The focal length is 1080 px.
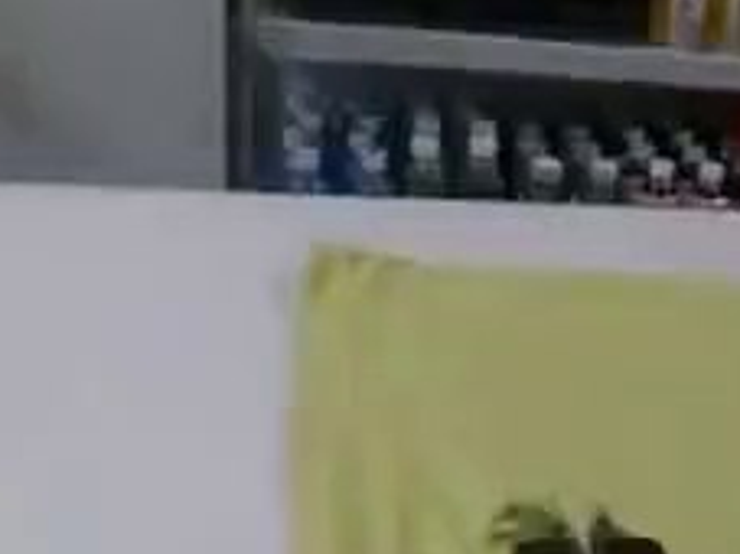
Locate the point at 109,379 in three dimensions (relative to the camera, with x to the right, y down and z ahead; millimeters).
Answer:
(-87, 35, 381)

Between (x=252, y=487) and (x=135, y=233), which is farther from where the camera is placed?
(x=135, y=233)

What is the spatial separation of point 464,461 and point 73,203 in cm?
26.6

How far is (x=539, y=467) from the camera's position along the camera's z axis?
1.110 ft

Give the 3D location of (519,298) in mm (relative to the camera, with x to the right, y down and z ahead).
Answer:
(65, 9, 453)

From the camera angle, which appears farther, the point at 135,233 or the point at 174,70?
the point at 174,70

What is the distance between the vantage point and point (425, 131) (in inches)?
53.17

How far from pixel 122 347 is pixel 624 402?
181 millimetres

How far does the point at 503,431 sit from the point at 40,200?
0.27 meters

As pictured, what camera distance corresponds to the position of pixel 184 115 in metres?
1.86

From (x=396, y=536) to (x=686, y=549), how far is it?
3.32 inches

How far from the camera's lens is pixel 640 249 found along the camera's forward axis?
0.51m

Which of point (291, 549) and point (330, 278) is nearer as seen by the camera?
point (291, 549)

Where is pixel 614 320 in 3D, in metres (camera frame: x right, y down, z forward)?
(0.101, 0.018, 0.435)

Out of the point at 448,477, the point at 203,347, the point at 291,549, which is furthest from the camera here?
the point at 203,347

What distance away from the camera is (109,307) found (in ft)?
1.41

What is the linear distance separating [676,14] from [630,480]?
1029 mm

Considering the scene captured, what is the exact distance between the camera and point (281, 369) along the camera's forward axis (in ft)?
1.28

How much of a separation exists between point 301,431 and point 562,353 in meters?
0.11

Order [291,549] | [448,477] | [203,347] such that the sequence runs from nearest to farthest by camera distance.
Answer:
[291,549], [448,477], [203,347]

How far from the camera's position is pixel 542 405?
1.226 ft

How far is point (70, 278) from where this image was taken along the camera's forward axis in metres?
0.45

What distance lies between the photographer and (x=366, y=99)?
4.831 feet
